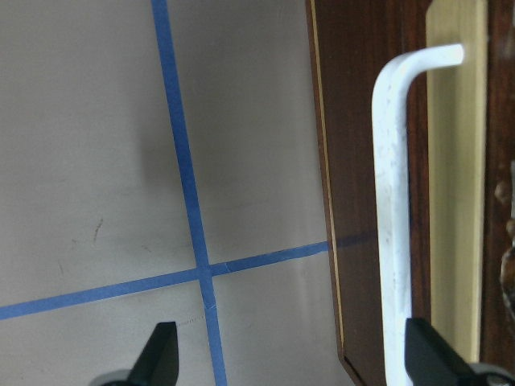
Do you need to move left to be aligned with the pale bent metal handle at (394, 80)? no
